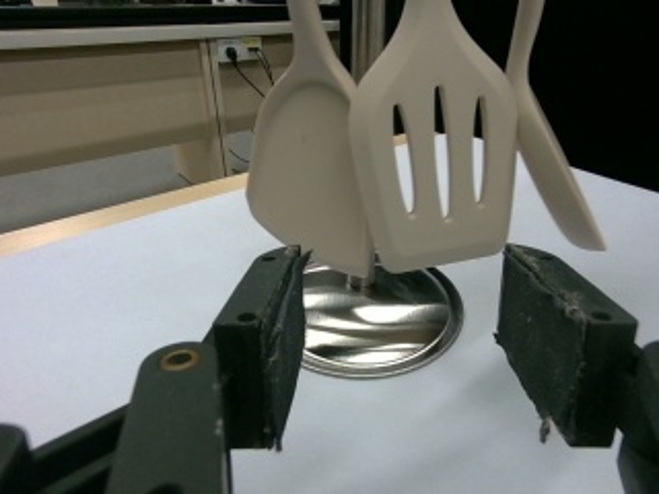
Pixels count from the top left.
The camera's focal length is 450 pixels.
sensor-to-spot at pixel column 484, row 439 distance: 0.222 metres.
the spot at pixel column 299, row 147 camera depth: 0.208 metres.
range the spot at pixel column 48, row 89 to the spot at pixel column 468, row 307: 1.320 metres.
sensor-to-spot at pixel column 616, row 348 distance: 0.069 metres.
